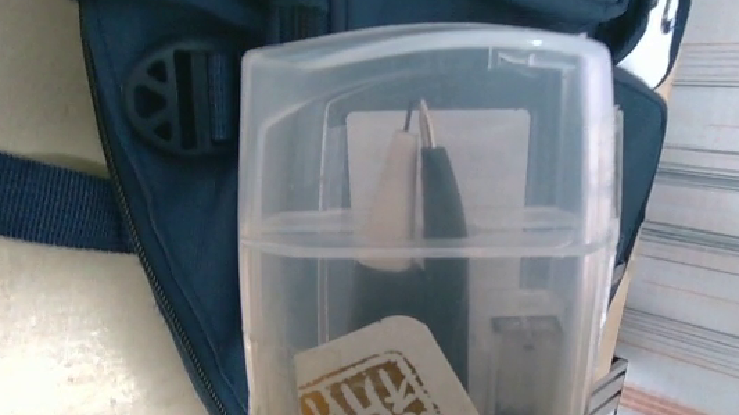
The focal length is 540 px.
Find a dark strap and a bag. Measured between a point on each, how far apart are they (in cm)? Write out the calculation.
Dark strap: pixel (27, 199), depth: about 15.5 cm
Bag: pixel (172, 17), depth: about 13.7 cm
Difference across the image: about 6.7 cm
Depth difference = 15.5 - 13.7 = 1.8 cm
Total distance = sqrt(difference across the image^2 + depth difference^2) = sqrt(6.7^2 + 1.8^2) = 6.9 cm
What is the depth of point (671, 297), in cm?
68.4
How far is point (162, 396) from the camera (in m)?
0.209
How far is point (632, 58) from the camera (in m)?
0.267
